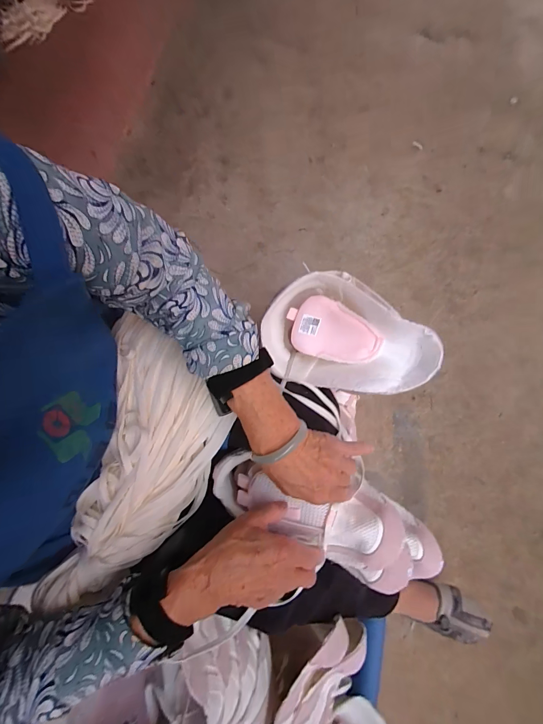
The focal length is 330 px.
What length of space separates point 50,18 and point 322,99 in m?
0.998

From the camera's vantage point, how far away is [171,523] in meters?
0.382

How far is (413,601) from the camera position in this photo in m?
0.644

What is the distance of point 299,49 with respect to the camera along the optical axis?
3.374 ft

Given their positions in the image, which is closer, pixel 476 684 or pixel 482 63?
pixel 476 684

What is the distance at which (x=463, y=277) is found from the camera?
875mm

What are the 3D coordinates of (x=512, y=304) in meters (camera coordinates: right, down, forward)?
(0.633, -0.150, 0.859)

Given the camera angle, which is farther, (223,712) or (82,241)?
(223,712)

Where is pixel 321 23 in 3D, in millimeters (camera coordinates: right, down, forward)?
(159, -1075, 1041)

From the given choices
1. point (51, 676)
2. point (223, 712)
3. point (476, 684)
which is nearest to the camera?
point (51, 676)

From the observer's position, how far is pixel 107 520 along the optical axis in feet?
1.144

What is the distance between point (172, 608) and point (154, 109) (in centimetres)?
135.3

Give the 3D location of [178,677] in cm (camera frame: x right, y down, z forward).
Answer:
(-13.5, 45.6, 47.4)

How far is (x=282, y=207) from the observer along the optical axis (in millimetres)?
936

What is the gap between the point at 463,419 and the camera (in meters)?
0.780

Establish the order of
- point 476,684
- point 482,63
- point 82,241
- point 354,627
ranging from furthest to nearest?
point 482,63
point 476,684
point 354,627
point 82,241

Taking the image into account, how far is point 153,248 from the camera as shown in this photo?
26.0 cm

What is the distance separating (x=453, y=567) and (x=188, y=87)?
1.541m

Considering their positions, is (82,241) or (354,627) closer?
(82,241)

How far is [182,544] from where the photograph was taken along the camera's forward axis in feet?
1.245

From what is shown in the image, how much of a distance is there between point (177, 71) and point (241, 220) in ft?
2.102

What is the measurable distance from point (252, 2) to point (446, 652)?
6.193 ft

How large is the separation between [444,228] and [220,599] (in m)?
0.988
